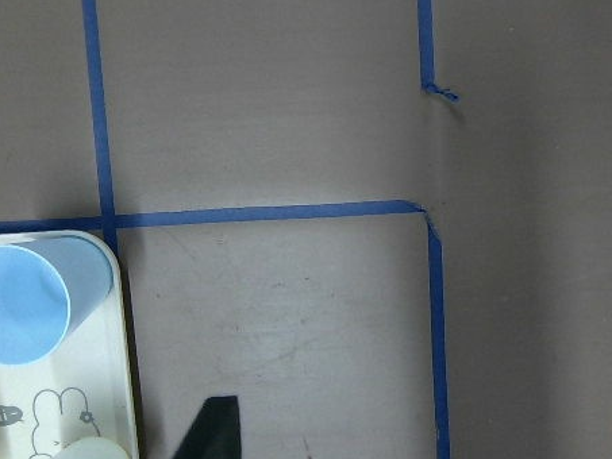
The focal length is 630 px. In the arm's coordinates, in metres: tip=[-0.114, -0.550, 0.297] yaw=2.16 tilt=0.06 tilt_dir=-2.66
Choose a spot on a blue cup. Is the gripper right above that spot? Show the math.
Blue cup: at (23, 296)
Going straight down, the gripper lands at: (405, 240)
Gap right in the image ≈ -0.273 m
Gap up in the image ≈ -0.032 m
Image right, in the arm's axes = (cos(yaw), sin(yaw)) = (cos(2.16), sin(2.16)) = (-0.556, 0.831)
Image up, in the arm's axes = (-sin(yaw), cos(yaw)) = (-0.831, -0.556)
Move = gap right * image right + gap up * image up = -0.273 * (-0.556, 0.831) + (-0.032) * (-0.831, -0.556) = (0.178, -0.209) m
Target = tip + move = (-0.114, -0.550) + (0.178, -0.209) = (0.064, -0.759) m
Distance to move = sqrt(0.178^2 + (-0.209)^2) = 0.275 m
Lined up (within 0.02 m)? 0.275 >= 0.02, so no
